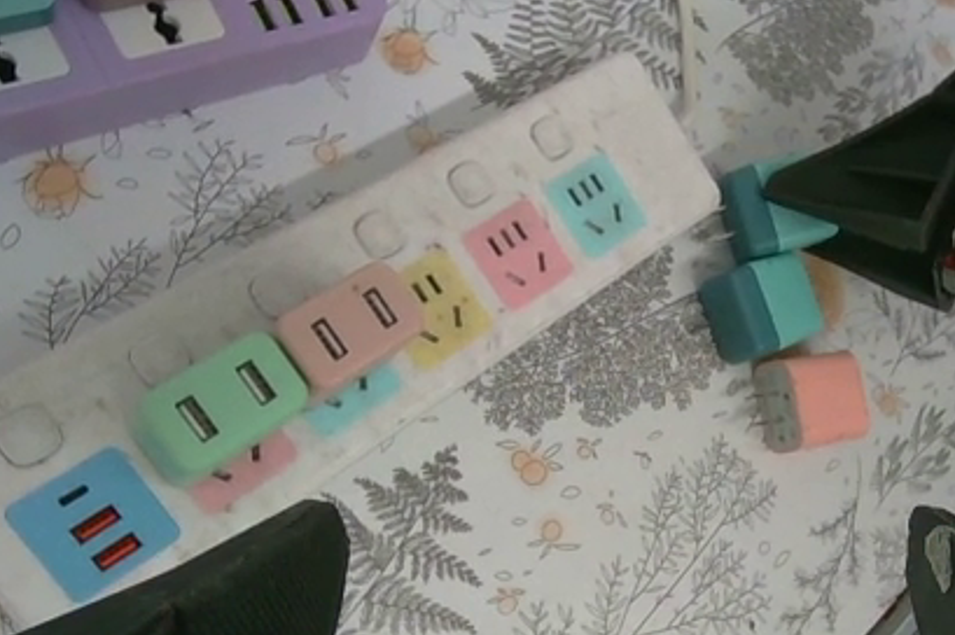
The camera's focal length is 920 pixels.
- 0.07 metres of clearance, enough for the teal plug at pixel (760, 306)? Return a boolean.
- true
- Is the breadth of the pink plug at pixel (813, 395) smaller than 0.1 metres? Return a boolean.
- true
